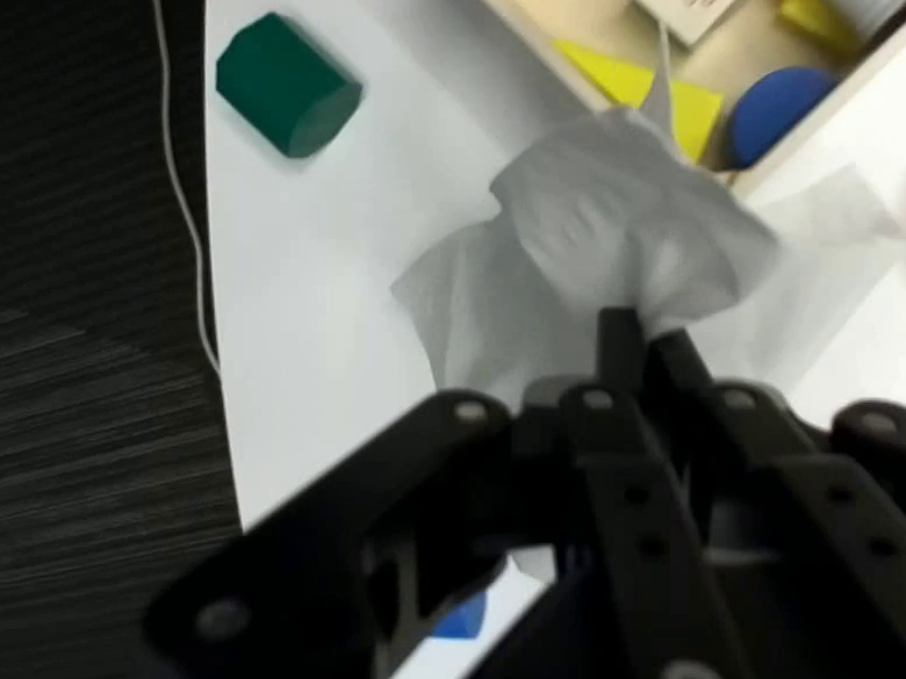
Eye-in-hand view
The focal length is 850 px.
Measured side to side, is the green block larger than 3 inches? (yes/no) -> No
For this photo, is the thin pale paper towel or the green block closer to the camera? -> thin pale paper towel
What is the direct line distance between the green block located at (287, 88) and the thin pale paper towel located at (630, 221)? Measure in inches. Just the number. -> 6.7
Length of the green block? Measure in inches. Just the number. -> 2.1
